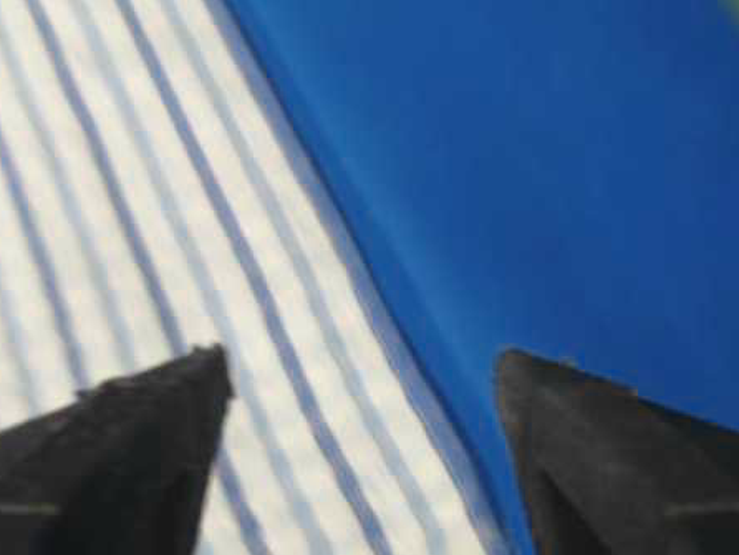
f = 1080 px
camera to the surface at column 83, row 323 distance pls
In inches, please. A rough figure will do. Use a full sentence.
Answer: Looking through the camera, the surface at column 83, row 323 is about 12 inches away.
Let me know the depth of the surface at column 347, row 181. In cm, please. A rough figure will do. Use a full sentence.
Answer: In this image, the depth of the surface at column 347, row 181 is roughly 33 centimeters.
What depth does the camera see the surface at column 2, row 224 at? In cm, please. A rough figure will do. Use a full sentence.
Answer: The distance between the lens and the surface at column 2, row 224 is 32 centimeters.
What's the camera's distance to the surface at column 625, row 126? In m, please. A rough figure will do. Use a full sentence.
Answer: The surface at column 625, row 126 appears at a camera distance of 0.34 meters.
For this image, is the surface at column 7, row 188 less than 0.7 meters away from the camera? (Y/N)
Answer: Y
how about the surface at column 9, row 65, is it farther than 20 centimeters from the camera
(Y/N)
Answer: Y
